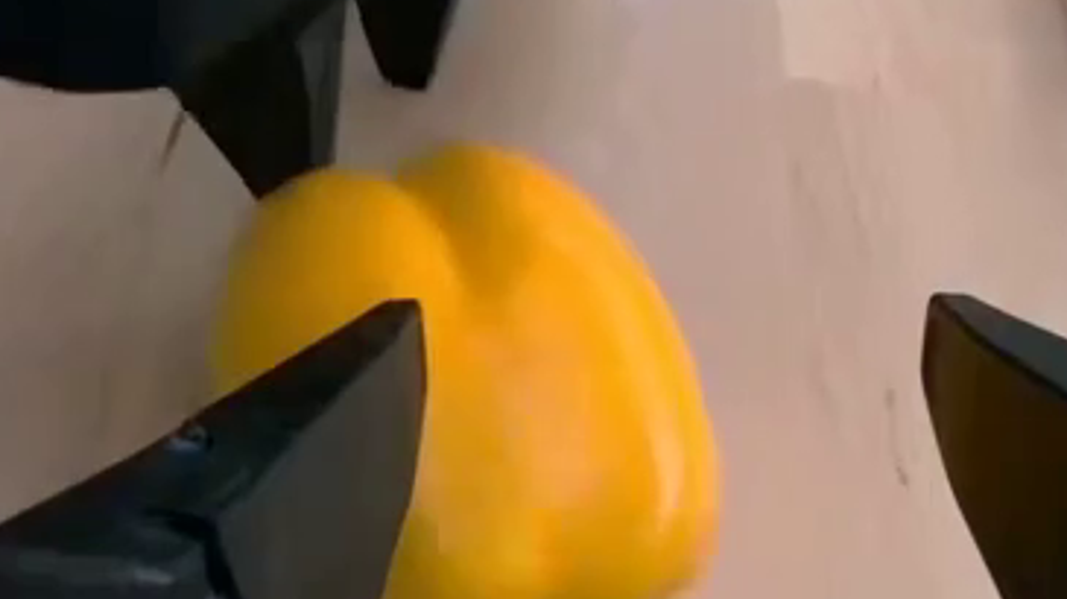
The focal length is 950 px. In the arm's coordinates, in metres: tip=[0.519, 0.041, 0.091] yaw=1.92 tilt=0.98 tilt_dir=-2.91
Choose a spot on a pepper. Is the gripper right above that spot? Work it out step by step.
Pepper: at (477, 401)
Spot straight below the gripper: (614, 441)
Offset right in the picture: about -0.019 m
Offset up in the picture: about 0.003 m
Picture right, in the arm's axes = (cos(yaw), sin(yaw)) = (cos(1.92), sin(1.92)) = (-0.342, 0.940)
Picture up, in the arm's axes = (-sin(yaw), cos(yaw)) = (-0.940, -0.342)
Move = offset right * picture right + offset up * picture up = -0.019 * (-0.342, 0.940) + 0.003 * (-0.940, -0.342) = (0.004, -0.019) m
Target = tip + move = (0.519, 0.041) + (0.004, -0.019) = (0.523, 0.022) m
Length of the move = sqrt(0.004^2 + (-0.019)^2) = 0.019 m
Lined up (within 0.02 m)? 0.019 < 0.02, so yes
